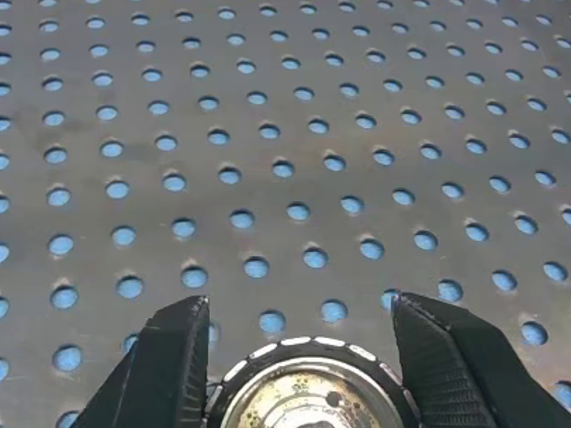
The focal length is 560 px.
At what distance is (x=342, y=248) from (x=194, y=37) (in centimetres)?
11.1

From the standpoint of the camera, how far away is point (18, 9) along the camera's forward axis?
22.5 cm

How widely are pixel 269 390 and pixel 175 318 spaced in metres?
0.019

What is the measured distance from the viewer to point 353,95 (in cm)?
21.5

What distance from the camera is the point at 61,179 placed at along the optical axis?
174 millimetres

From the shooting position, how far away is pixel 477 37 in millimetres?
251

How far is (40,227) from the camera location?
0.162m

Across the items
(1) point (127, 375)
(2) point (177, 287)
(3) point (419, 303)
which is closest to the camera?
(1) point (127, 375)

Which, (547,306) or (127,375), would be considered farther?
(547,306)

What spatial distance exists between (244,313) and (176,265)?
0.081 feet

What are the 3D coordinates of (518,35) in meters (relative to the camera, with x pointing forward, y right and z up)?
(0.257, 0.101, 0.077)

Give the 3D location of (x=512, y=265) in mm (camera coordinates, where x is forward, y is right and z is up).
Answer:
(177, 70, -16)

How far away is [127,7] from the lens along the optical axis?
23.2cm

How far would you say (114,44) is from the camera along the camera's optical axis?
21.7cm

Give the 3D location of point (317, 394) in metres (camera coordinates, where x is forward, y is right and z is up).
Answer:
(0.086, 0.005, -0.028)

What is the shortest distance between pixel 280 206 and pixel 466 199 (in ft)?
0.207

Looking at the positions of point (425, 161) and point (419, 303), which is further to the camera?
point (425, 161)

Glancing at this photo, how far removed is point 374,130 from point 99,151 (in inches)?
3.80

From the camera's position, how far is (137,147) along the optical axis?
185 mm

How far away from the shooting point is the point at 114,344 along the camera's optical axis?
0.144m

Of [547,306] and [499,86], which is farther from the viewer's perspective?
[499,86]

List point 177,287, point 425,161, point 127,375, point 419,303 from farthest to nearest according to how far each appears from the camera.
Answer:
point 425,161 → point 177,287 → point 419,303 → point 127,375

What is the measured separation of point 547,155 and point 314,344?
15.6 centimetres
